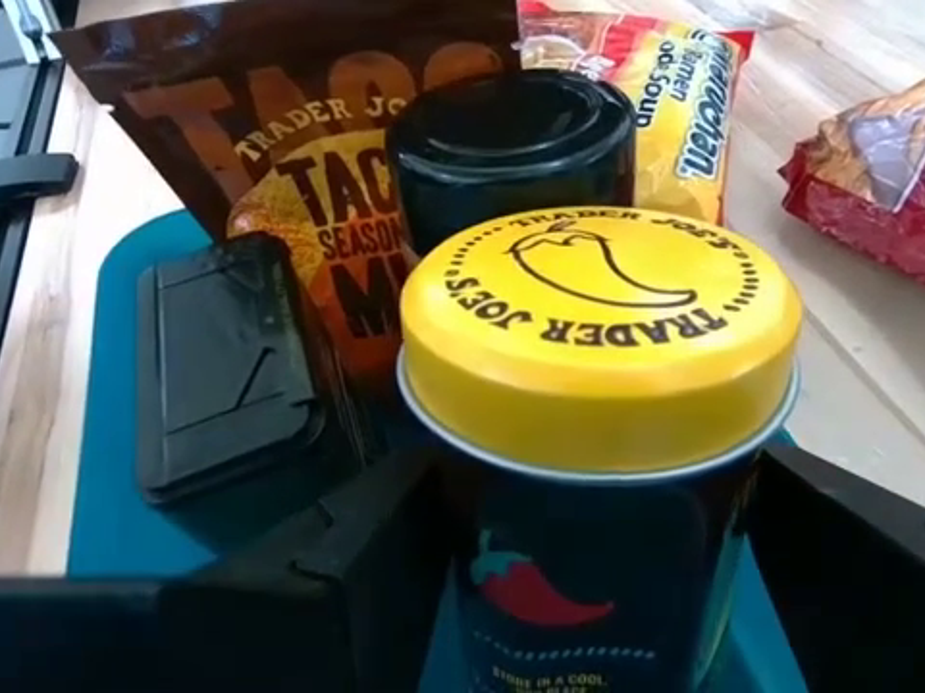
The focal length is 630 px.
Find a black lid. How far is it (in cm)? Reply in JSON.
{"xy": [509, 131], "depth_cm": 10.6}
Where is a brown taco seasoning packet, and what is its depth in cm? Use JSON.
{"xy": [295, 116], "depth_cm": 11.9}
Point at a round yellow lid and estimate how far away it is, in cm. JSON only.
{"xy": [600, 341], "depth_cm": 6.7}
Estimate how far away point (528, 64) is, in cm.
26.5
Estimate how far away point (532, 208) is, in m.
0.10
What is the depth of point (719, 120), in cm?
23.7
